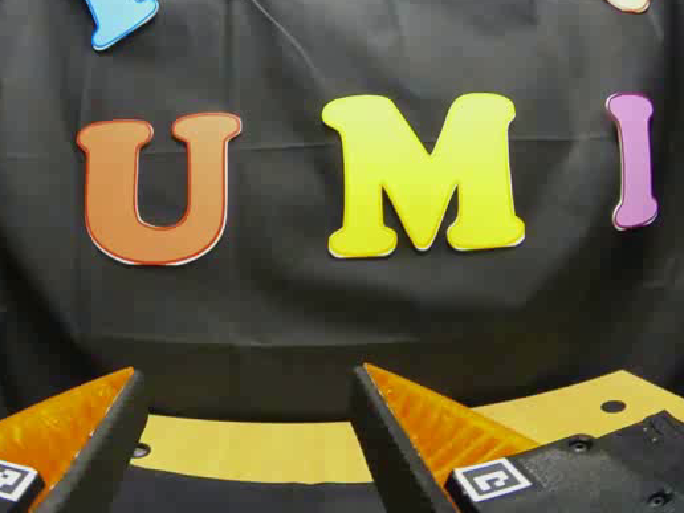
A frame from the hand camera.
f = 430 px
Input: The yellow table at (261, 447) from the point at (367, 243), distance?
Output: About 406 mm, straight-line.
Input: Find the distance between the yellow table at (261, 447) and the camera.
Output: Close to 608 mm.
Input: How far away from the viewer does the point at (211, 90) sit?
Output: Its depth is about 612 mm.
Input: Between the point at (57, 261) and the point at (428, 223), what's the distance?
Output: ~641 mm
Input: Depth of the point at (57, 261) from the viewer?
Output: It's about 624 mm away.
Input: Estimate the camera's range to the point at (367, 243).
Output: I'd estimate 667 mm.
